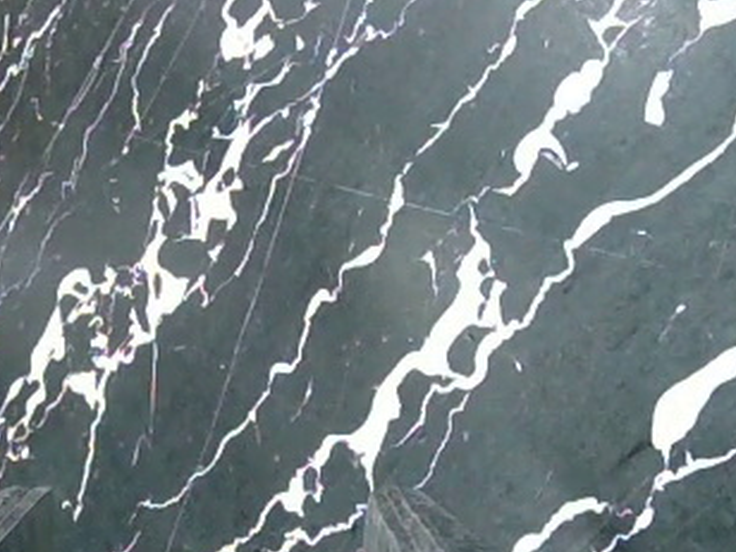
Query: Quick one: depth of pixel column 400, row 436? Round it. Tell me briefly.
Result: 24 cm, roughly.
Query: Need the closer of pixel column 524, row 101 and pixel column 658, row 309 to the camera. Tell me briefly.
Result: Looks like pixel column 658, row 309.
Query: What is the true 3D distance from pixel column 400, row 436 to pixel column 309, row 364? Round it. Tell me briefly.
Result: They're about 4 cm apart.
